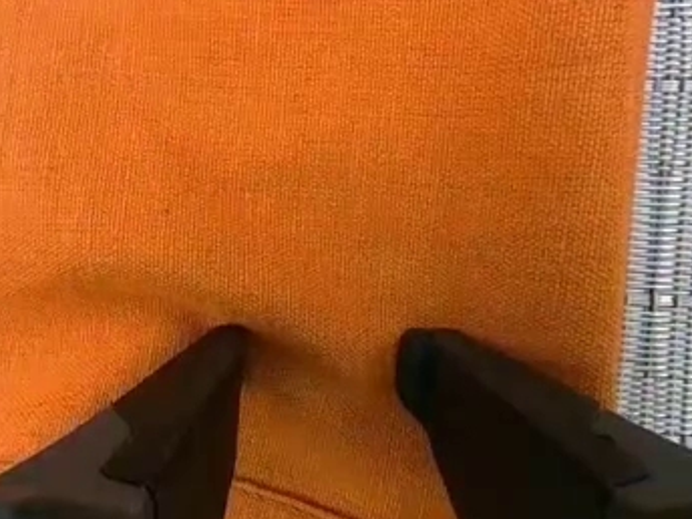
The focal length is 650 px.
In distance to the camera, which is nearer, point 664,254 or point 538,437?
point 538,437

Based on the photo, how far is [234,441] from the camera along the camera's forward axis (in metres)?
0.090

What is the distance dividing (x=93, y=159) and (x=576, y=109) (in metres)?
0.074

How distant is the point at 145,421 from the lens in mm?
69

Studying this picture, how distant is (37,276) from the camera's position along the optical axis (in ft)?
0.346

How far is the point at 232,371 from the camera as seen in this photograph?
0.087 meters

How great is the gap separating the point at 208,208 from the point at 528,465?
0.058 m

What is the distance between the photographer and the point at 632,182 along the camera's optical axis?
0.313 ft

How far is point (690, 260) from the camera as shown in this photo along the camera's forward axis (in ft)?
0.319

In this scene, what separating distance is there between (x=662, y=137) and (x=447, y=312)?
0.039 m

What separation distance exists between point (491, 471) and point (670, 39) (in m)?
0.063

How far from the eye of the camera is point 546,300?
0.326 ft

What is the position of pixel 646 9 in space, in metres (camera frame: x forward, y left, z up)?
(0.092, -0.040, 0.034)

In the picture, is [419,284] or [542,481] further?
[419,284]

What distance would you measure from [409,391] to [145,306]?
1.78 inches

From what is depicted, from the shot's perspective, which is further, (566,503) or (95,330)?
(95,330)

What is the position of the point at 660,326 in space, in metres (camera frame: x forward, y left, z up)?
(0.099, -0.045, -0.010)

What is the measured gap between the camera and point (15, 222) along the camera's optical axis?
104 mm

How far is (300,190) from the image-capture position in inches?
3.95

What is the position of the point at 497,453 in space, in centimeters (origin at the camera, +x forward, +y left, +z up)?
(8.1, -1.8, -2.3)

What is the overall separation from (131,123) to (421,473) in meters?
0.073
